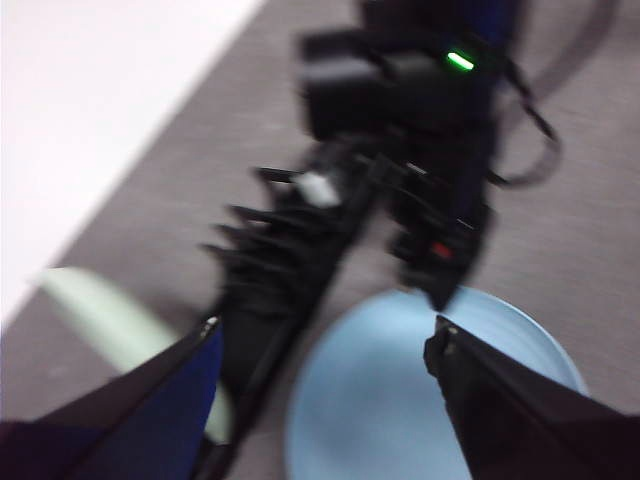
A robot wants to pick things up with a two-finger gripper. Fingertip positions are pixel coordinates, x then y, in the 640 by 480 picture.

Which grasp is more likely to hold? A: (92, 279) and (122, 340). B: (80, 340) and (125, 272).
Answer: B

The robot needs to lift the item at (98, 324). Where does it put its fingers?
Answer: [[87, 346], [139, 285]]

